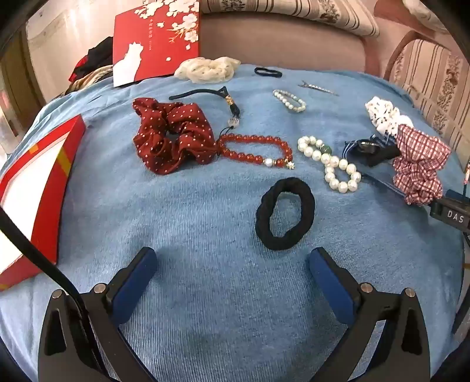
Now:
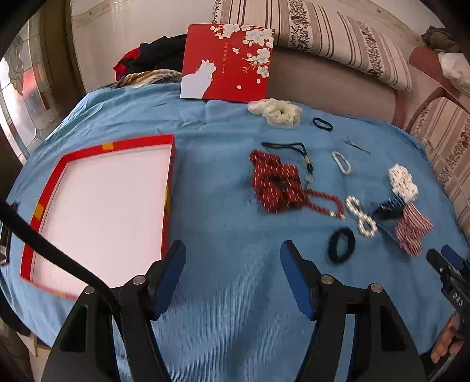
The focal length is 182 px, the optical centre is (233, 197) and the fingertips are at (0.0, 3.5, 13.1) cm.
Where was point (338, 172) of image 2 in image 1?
[285, 111]
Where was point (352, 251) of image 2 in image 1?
[311, 222]
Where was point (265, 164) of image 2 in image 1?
[148, 110]
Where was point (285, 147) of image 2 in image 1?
[196, 92]
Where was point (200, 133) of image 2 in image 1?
[112, 110]
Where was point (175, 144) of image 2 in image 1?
[85, 127]
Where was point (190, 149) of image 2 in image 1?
[99, 128]
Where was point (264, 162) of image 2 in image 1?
[147, 108]
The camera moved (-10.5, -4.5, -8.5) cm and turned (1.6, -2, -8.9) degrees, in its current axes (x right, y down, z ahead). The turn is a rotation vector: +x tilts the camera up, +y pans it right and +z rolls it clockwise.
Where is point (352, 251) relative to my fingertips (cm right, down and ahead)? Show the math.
Match in image 1: (311, 222)
Lens distortion: too large to triangulate
Depth by eye ≈ 19.4 cm
Right of the camera ≈ 15.6 cm
Down from the camera ≈ 7.0 cm
Offset = (right, down, depth) − fingertips = (15.6, 7.0, 19.4) − (0.0, 3.5, 13.1) = (15.6, 3.5, 6.3) cm
Is that point where the fingertips would close? no
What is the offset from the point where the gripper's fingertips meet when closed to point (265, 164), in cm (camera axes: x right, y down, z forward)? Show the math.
Match in image 1: (148, 110)
Lens distortion: too large to triangulate
Depth by eye ≈ 23.7 cm
Right of the camera ≈ 4.3 cm
Down from the camera ≈ -4.4 cm
Offset = (right, down, depth) − fingertips = (4.3, -4.4, 23.7) − (0.0, 3.5, 13.1) = (4.3, -7.9, 10.6) cm
Is that point where the fingertips would close? no
